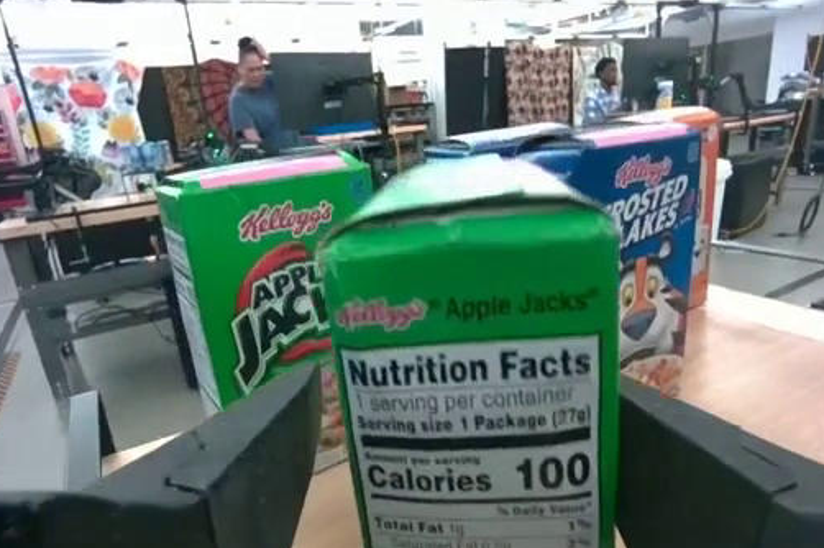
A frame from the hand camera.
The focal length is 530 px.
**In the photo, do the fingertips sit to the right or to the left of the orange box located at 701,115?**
left

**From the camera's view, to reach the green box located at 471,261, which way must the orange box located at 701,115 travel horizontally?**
left

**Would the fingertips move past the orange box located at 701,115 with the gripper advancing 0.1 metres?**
no

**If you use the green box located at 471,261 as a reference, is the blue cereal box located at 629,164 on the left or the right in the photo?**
right

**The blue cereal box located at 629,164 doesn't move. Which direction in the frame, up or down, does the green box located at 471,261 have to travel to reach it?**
up

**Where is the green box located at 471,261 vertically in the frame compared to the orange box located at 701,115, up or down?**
down

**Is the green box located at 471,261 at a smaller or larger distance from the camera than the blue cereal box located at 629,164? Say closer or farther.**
closer

